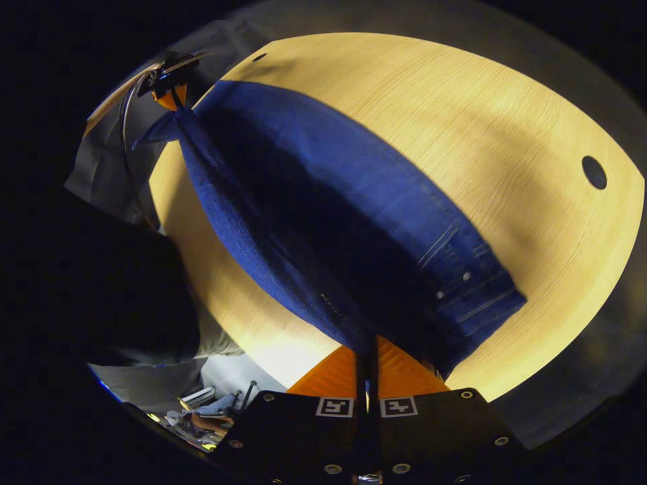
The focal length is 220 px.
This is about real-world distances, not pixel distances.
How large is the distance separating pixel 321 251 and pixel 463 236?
14.9 centimetres

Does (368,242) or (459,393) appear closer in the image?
(459,393)

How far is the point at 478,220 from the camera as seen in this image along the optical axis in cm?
16.6

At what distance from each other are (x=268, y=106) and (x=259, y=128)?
0.044 meters

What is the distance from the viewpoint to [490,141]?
0.148m

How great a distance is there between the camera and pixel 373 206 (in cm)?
21.1

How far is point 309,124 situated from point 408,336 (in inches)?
11.96

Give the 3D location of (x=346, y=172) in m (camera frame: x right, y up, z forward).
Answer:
(0.022, 0.086, 0.219)

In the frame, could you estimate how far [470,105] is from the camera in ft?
0.497

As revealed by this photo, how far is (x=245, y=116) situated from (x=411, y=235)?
0.313 metres

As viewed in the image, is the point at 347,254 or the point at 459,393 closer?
the point at 459,393

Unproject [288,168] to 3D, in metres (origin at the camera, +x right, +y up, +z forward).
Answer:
(-0.046, 0.101, 0.245)

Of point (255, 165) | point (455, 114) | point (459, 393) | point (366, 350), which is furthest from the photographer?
point (255, 165)

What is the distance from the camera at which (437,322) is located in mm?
188

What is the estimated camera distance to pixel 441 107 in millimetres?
168

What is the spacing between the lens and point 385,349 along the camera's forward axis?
0.112m

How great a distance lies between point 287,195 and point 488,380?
364 millimetres

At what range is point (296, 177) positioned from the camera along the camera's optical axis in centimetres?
24.1

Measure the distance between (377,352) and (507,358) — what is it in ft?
0.650

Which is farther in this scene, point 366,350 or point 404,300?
point 404,300

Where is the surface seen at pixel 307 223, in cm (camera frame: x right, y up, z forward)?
(-1.8, 2.4, 23.9)

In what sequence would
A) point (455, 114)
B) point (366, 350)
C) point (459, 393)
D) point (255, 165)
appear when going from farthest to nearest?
point (255, 165)
point (455, 114)
point (366, 350)
point (459, 393)

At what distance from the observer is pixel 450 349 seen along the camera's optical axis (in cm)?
17.9
